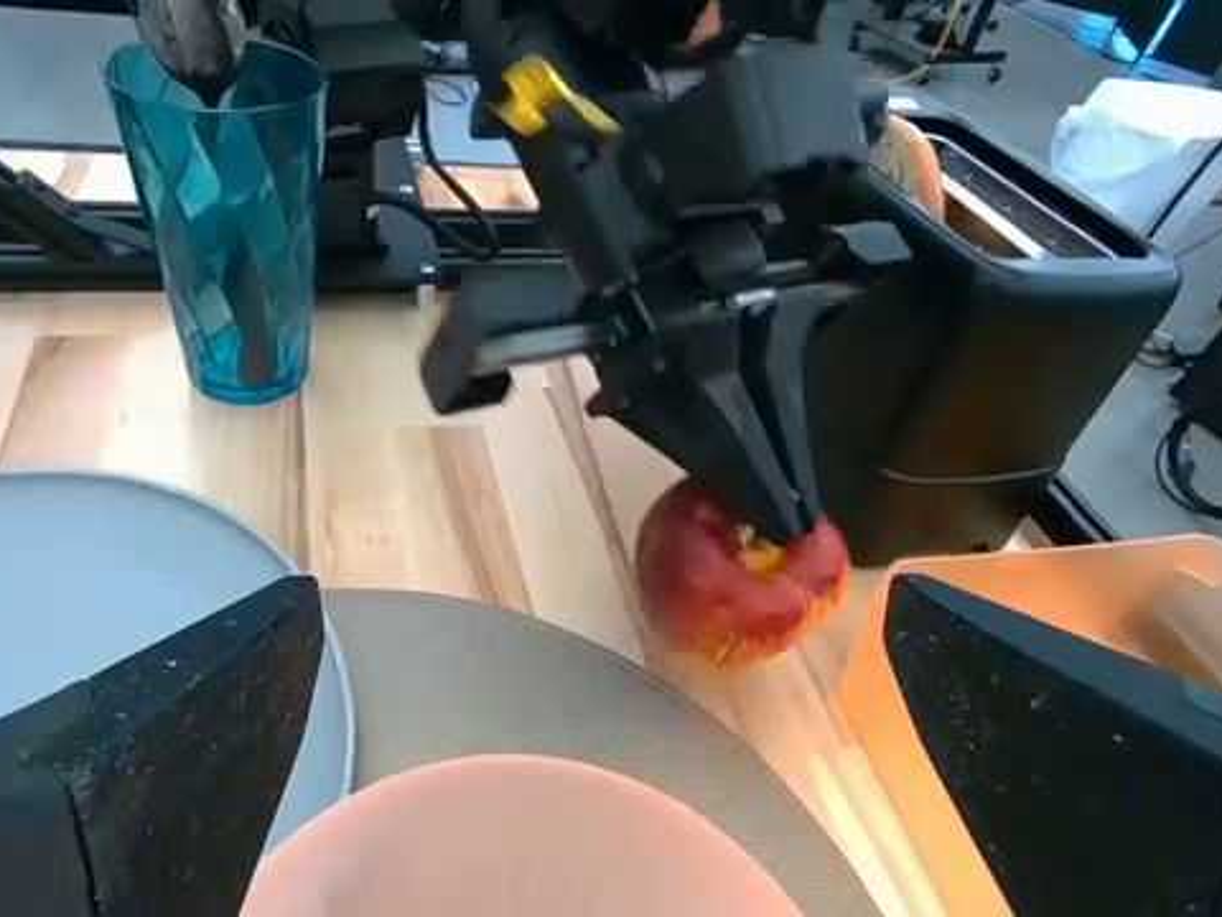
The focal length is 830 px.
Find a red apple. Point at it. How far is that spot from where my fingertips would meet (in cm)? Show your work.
Where the fingertips would meet: pixel (616, 605), depth ≈ 10.9 cm
Red apple: pixel (742, 594), depth ≈ 26.7 cm
Forward = object depth - fingertip depth = 26.7 - 10.9 = 15.8 cm
Right of the fingertips ≈ 5.6 cm
Down from the fingertips ≈ 2.3 cm
Total distance = sqrt(forward^2 + right^2 + down^2) = sqrt(15.8^2 + 5.6^2 + 2.3^2) = 16.9 cm
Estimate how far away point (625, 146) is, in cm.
26.3
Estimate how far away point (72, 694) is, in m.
0.071
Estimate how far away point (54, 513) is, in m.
0.346
